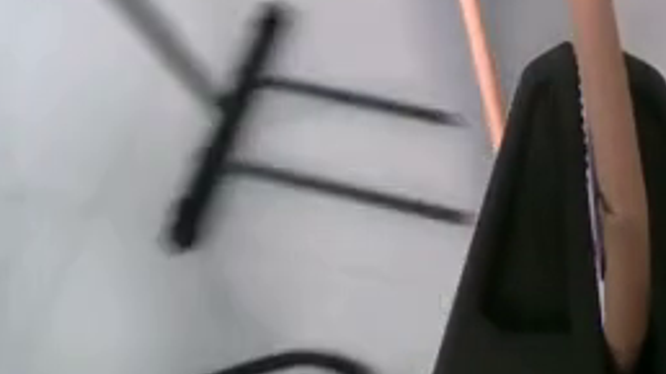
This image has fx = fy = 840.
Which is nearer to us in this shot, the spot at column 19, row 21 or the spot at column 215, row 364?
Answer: Going with the spot at column 215, row 364.
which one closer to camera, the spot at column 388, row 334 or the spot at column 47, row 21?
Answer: The spot at column 388, row 334 is closer.
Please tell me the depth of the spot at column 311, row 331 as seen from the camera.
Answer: I'd estimate 1.20 meters.
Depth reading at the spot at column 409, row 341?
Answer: Roughly 1.17 meters.
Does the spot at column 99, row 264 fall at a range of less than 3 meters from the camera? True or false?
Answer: True.
